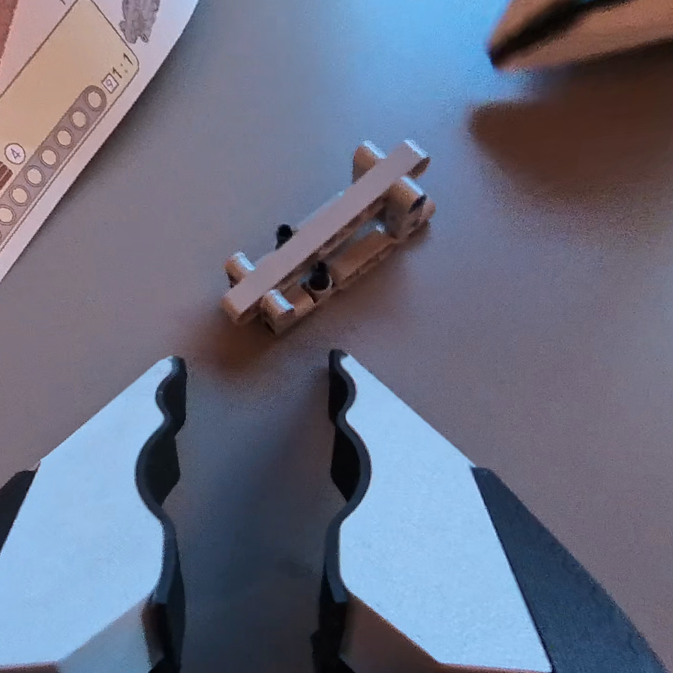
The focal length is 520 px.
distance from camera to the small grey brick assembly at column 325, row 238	15 centimeters
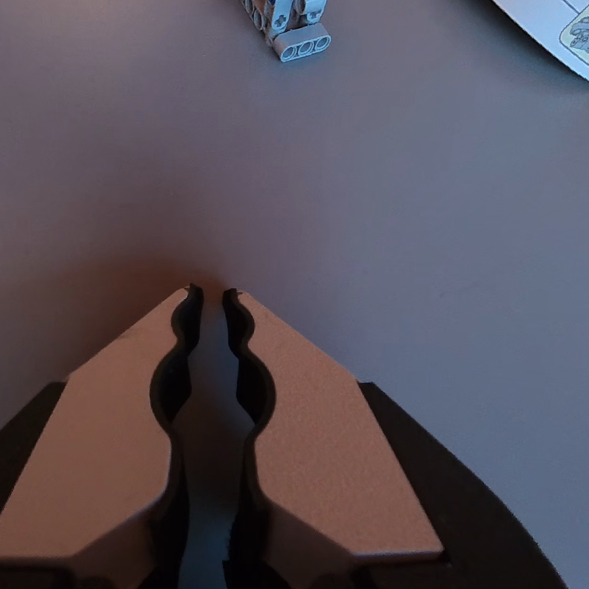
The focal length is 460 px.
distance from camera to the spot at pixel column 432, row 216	19 centimeters
